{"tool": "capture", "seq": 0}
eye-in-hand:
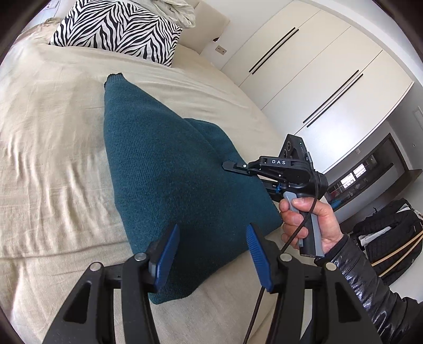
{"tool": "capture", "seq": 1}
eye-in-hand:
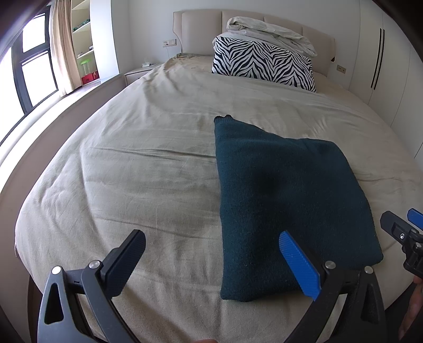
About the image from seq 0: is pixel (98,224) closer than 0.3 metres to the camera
Yes.
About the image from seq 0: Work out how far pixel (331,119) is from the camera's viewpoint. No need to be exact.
Looks like 1.34 metres.
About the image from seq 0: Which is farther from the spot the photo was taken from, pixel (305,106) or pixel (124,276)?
The more distant is pixel (305,106).
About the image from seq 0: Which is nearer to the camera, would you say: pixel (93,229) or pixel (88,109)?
Pixel (93,229) is closer to the camera.
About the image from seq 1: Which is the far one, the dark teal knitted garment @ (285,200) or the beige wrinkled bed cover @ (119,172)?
It's the beige wrinkled bed cover.
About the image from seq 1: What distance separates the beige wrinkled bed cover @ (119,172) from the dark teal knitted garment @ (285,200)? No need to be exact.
Around 0.27 metres.
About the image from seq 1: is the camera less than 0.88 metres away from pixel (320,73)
No.
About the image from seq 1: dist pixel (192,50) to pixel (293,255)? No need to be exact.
Just about 2.02 metres.
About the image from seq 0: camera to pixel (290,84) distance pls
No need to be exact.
Approximately 1.56 metres.
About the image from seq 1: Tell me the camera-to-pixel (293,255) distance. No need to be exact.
Around 0.08 metres.
